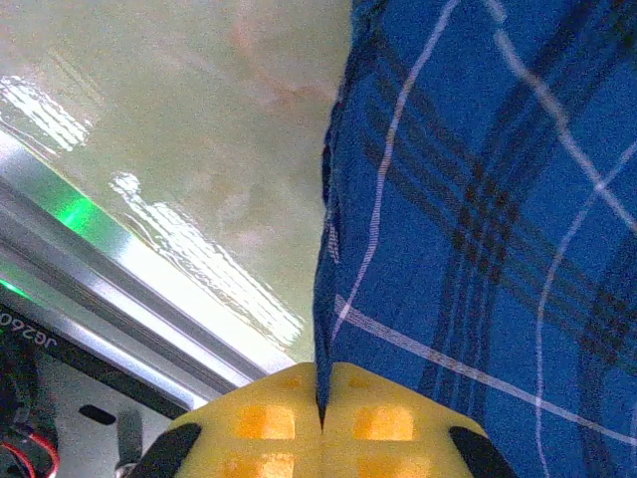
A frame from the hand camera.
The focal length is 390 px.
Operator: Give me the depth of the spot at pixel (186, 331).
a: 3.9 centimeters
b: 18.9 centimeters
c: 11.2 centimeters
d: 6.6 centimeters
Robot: b
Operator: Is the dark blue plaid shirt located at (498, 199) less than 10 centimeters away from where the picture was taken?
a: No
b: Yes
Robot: a
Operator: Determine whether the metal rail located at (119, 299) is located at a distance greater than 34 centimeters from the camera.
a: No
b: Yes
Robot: a
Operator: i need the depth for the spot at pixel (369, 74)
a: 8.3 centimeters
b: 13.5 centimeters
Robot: b
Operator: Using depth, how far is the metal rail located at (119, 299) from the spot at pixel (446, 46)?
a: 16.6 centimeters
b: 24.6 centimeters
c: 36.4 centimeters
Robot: a
